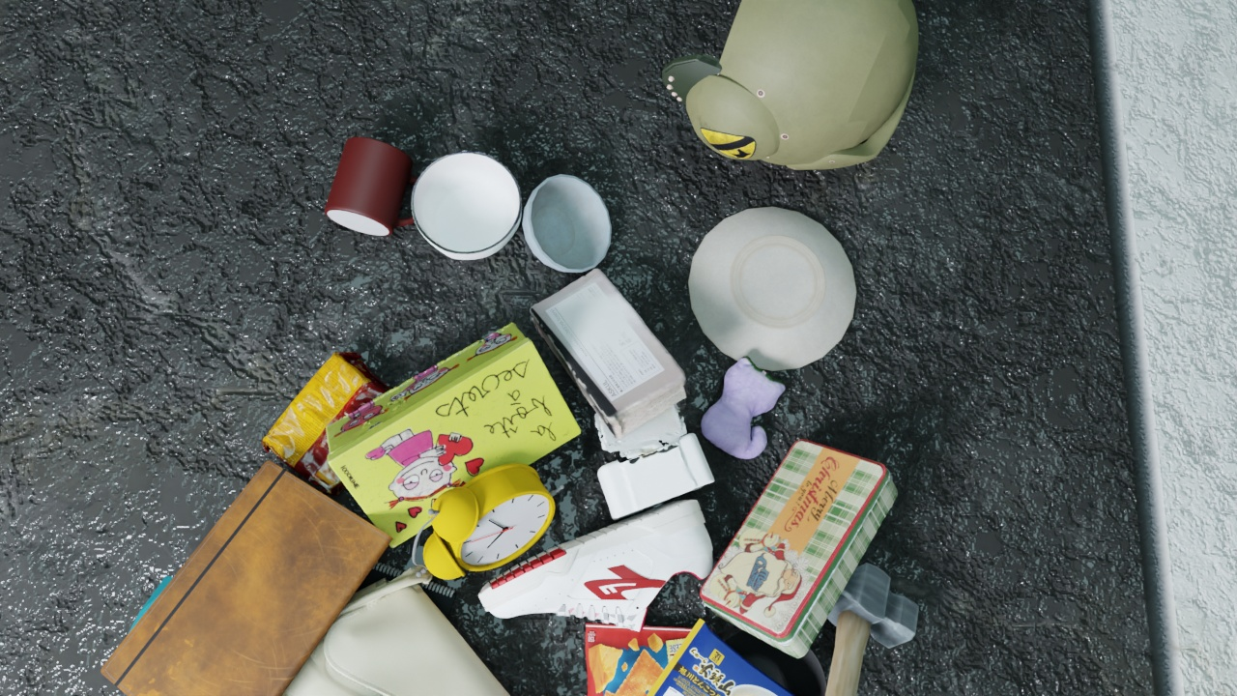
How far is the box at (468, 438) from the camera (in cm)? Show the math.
Endpoints: (349, 493), (550, 373)
Physical span ≈ 23.2 cm
Span in the image = √((550 - 349)² + (493 - 373)²) = 234 px
Focal length ≈ 890 px
Depth = focal length · physical span / span in the image = 890 · 23.2 / 234 = 88.2 cm
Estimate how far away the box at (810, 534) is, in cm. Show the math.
Endpoints: (850, 455), (746, 632)
Physical span ≈ 20.3 cm
Span in the image = √((850 - 746)² + (632 - 455)²) = 205 px
Depth = focal length · physical span / span in the image = 890 · 20.3 / 205 = 88.1 cm
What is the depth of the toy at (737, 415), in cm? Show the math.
Endpoints: (764, 372), (723, 451)
Physical span ≈ 9.5 cm
Span in the image = √((764 - 723)² + (451 - 372)²) = 89 px
Depth = focal length · physical span / span in the image = 890 · 9.5 / 89 = 95.0 cm
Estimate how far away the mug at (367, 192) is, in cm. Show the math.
Endpoints: (367, 138), (367, 235)
Physical span ≈ 10.5 cm
Span in the image = 235 - 138 = 97 px
Depth = focal length · physical span / span in the image = 890 · 10.5 / 97 = 96.3 cm
